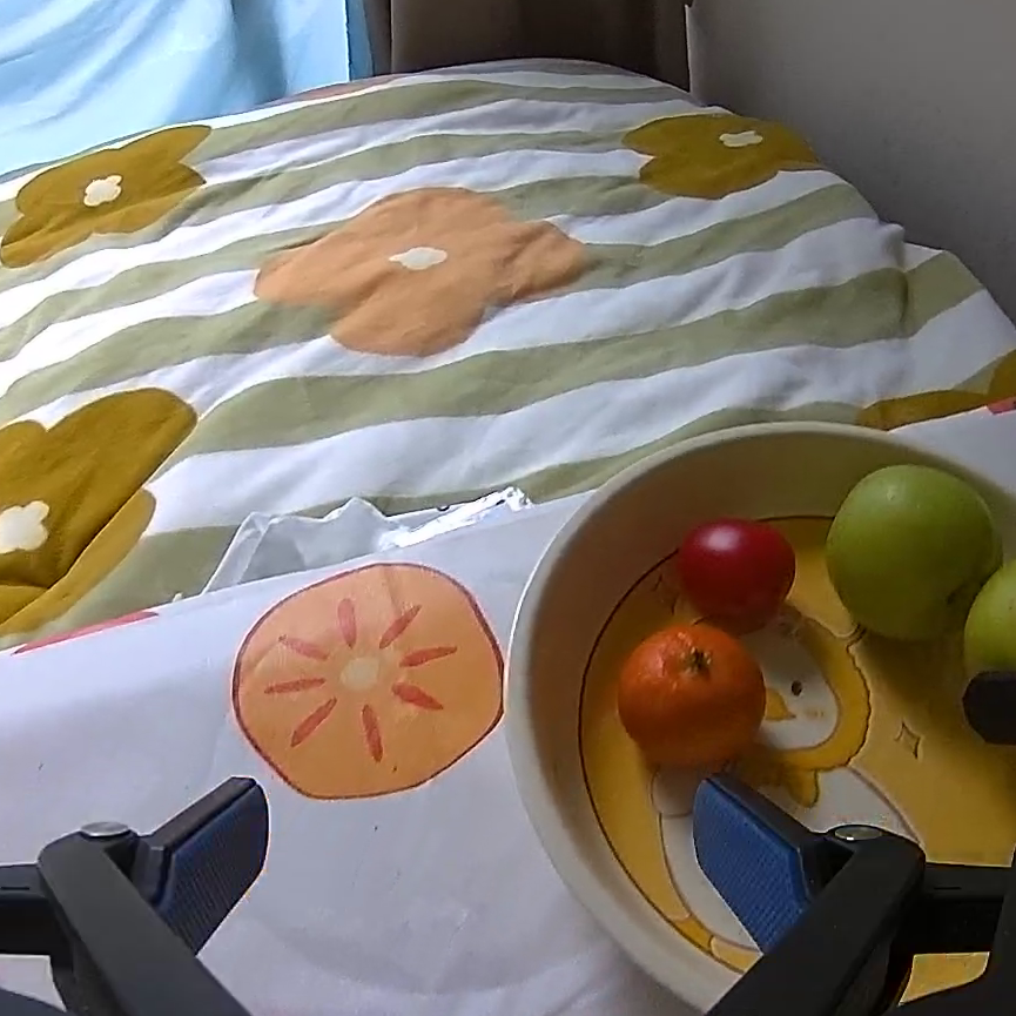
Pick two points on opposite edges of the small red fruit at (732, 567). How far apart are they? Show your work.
Physical size ≈ 3.5 cm
Opposite edges: (683, 540), (785, 597)
Size in the image = √((785 - 683)² + (597 - 540)²) = 117 px
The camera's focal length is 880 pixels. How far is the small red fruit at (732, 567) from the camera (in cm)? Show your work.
Distance from the camera = focal length × physical size / size in the image = 880 × 3.5 / 117 = 26.3 cm
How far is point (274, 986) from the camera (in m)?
0.205
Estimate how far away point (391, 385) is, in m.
0.642
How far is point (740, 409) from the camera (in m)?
0.588
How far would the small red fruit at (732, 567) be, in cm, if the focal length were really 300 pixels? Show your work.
Distance from the camera = focal length × physical size / size in the image = 300 × 3.5 / 117 = 9.0 cm
